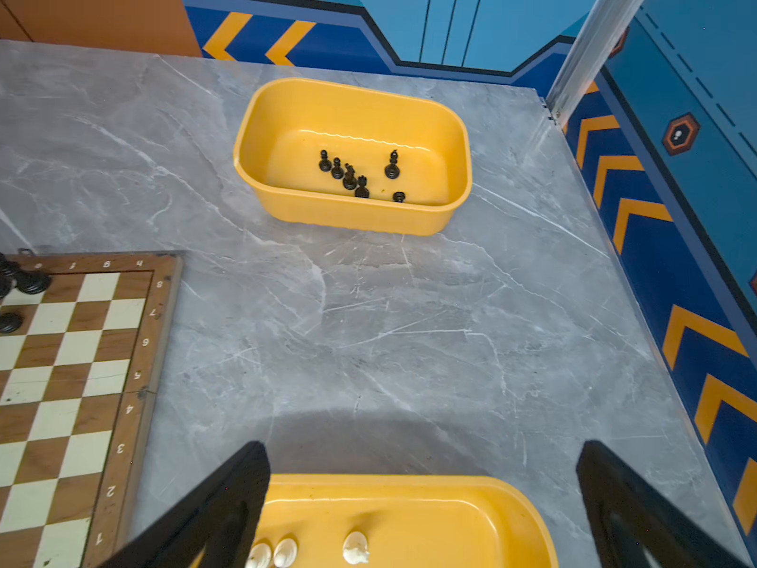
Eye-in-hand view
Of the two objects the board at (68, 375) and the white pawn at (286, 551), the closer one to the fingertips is the white pawn.
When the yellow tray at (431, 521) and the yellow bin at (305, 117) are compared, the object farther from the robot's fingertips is the yellow bin.
